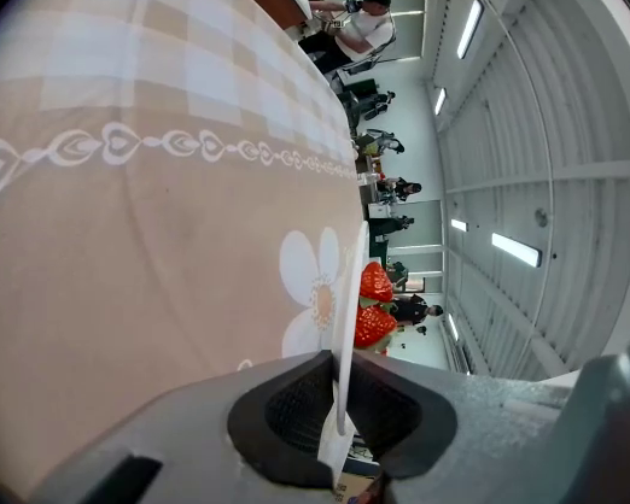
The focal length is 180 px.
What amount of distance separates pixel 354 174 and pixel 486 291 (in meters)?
3.98

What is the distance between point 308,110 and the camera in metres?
0.21

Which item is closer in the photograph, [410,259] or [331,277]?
[331,277]

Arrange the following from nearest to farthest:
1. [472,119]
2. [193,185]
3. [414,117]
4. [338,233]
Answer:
[193,185], [338,233], [472,119], [414,117]

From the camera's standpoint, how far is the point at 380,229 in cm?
406.7

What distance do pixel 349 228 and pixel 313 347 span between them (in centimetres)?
21.5

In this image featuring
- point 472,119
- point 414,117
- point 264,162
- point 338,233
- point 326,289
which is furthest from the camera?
point 414,117

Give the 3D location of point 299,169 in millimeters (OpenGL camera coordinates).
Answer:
(-17, 87, -185)

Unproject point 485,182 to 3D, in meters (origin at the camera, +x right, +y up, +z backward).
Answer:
(2.912, 1.274, -2.274)

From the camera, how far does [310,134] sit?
212mm

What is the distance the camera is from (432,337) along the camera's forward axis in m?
4.25

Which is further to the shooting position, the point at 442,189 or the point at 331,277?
the point at 442,189

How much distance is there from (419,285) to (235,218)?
5853mm

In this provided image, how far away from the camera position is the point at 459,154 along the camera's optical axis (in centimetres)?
325.9

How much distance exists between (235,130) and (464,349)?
18.840 ft

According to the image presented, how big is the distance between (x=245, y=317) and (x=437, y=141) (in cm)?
601.5

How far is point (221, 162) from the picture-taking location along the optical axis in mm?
102

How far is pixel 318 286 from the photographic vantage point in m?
0.20

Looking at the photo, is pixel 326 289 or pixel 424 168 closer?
pixel 326 289

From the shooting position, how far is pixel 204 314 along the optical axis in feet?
0.28

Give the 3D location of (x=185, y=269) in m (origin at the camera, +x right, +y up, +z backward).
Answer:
(-0.063, -0.008, -0.080)

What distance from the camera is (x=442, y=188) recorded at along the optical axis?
14.476 feet

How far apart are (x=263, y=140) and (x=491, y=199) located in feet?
13.14
